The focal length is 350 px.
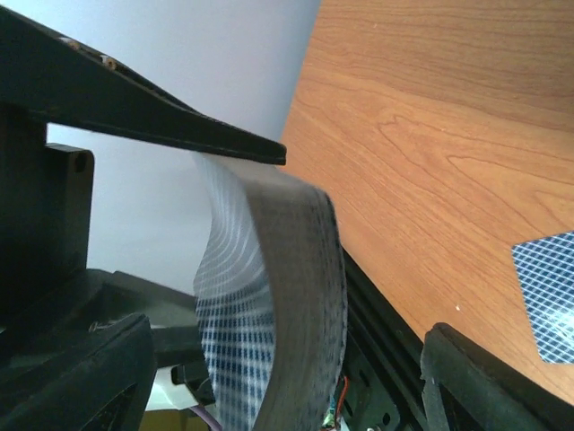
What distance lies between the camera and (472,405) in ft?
0.230

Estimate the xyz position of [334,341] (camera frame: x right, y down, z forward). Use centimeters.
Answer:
(0.9, 2.4, 6.7)

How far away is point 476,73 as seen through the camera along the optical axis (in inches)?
9.00

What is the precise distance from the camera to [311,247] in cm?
6.0

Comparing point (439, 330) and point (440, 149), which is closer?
point (439, 330)

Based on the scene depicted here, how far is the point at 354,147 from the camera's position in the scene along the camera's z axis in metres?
0.344

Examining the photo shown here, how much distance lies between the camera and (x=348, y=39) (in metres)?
0.367

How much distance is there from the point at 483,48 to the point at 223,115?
355 mm

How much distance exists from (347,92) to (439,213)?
176mm

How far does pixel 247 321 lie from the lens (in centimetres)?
7.5

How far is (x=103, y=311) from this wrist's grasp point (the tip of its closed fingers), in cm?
7.4

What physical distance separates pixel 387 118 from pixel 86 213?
249 millimetres

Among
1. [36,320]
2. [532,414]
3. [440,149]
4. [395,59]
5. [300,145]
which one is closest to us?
[532,414]

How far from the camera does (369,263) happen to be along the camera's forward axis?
312mm

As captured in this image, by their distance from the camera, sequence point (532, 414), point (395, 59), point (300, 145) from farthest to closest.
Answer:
point (300, 145) > point (395, 59) > point (532, 414)

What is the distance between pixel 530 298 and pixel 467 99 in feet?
0.430

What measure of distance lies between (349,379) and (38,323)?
27.1cm

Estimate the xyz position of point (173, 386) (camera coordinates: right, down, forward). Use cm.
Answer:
(-8.5, 12.7, 25.9)

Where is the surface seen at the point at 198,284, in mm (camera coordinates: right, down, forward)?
(-32, 25, 126)

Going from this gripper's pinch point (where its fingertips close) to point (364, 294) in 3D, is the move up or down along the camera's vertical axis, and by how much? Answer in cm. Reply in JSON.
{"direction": "down", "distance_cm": 3.8}

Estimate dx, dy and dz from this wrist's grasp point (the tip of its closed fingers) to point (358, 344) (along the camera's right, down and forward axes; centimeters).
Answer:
(6.1, 8.0, 21.4)

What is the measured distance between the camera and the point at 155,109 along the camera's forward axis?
0.086m

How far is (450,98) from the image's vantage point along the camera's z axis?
24.6cm

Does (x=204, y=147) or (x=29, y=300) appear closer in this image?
(x=204, y=147)

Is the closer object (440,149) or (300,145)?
(440,149)

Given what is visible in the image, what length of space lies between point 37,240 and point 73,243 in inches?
0.83

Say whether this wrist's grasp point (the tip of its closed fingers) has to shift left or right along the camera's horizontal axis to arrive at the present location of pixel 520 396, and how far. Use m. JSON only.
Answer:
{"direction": "right", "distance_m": 0.036}
